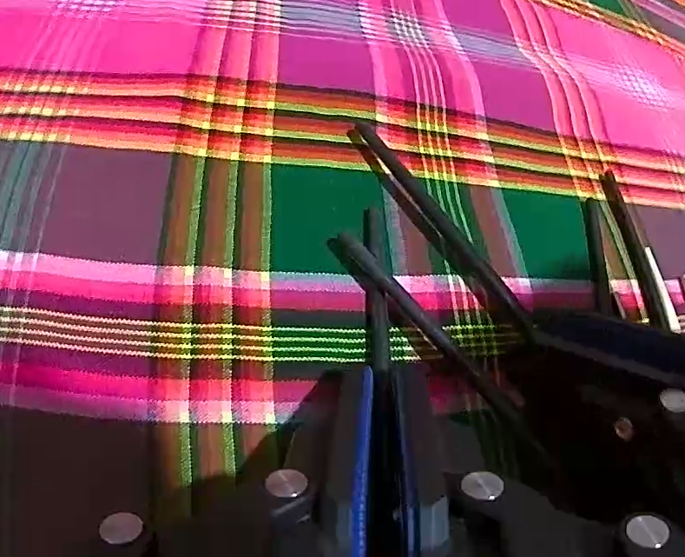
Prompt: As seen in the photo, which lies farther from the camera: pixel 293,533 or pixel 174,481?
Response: pixel 174,481

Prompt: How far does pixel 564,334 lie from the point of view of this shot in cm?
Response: 14

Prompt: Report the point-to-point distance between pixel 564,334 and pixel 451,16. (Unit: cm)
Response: 16

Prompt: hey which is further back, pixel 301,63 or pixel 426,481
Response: pixel 301,63

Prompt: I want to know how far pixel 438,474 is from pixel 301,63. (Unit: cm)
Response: 15

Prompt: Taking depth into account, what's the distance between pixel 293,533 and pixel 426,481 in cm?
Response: 2

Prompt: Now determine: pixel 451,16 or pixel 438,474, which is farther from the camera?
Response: pixel 451,16

